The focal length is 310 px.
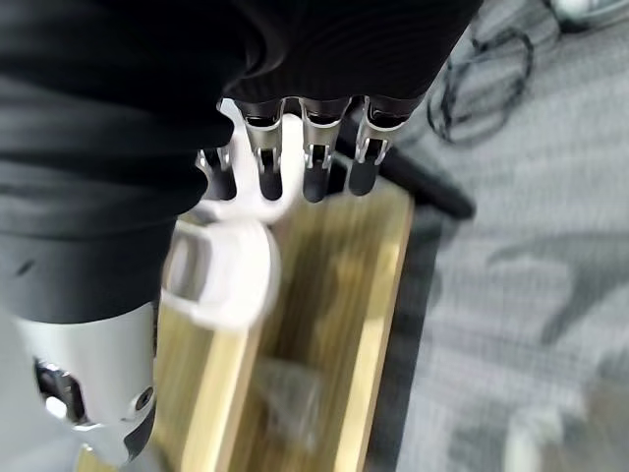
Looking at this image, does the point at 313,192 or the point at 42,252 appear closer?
the point at 42,252

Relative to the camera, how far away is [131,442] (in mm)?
81

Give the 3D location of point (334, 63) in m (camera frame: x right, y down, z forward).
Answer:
(0.008, -0.043, 0.071)

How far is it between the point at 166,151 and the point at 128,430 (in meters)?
0.069

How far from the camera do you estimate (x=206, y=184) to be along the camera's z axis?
2.67 inches

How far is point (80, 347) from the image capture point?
0.061m

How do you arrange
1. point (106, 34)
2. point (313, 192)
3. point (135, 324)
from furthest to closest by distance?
1. point (313, 192)
2. point (135, 324)
3. point (106, 34)

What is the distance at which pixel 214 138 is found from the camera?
0.201 ft

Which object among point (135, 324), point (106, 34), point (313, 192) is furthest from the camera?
point (313, 192)

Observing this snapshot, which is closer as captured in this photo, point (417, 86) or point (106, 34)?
point (106, 34)

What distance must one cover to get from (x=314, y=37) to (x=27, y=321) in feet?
0.252

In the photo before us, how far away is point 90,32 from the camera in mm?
40

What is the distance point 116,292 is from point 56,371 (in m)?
0.020

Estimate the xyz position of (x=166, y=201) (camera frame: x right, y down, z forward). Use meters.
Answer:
(-0.025, -0.009, 0.058)

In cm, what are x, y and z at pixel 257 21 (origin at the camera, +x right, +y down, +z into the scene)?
(-0.7, -3.9, 5.2)

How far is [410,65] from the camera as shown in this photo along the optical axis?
7.5cm

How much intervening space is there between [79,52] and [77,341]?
5.0 centimetres

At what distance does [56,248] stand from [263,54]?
0.052 metres

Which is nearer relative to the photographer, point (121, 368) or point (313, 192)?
point (121, 368)

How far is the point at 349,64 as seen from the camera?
0.072 meters

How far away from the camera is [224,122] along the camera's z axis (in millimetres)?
62

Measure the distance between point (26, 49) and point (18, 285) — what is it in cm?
3.8

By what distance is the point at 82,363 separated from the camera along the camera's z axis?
0.063 m
